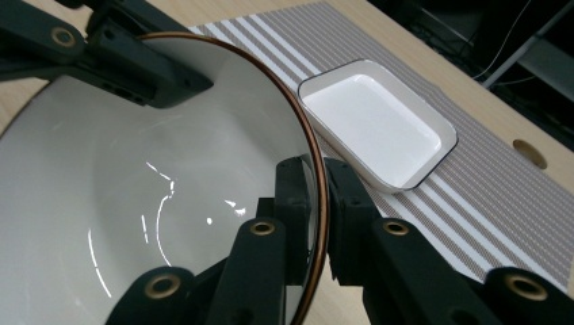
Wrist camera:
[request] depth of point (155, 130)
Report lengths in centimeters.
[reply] 12.1
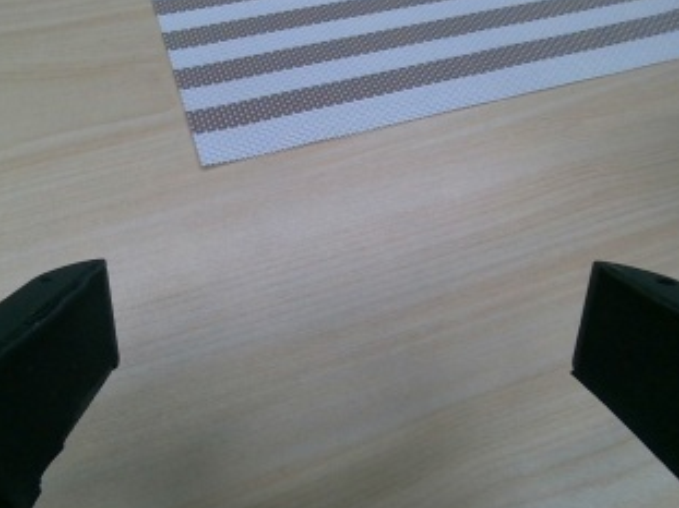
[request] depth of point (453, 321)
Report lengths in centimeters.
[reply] 13.4
